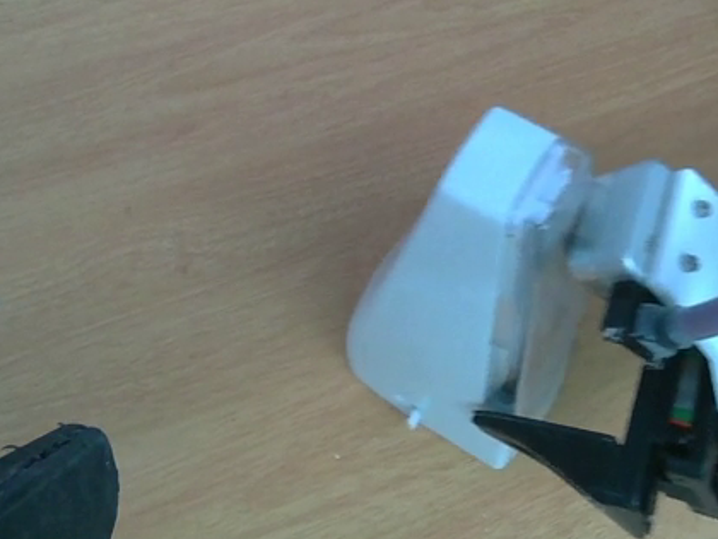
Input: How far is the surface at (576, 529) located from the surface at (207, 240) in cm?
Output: 26.5 cm
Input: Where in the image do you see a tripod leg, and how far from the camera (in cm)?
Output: no tripod leg in this image
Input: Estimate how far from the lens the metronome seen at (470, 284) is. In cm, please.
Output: 23.5 cm
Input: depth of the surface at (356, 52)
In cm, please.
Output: 47.4 cm
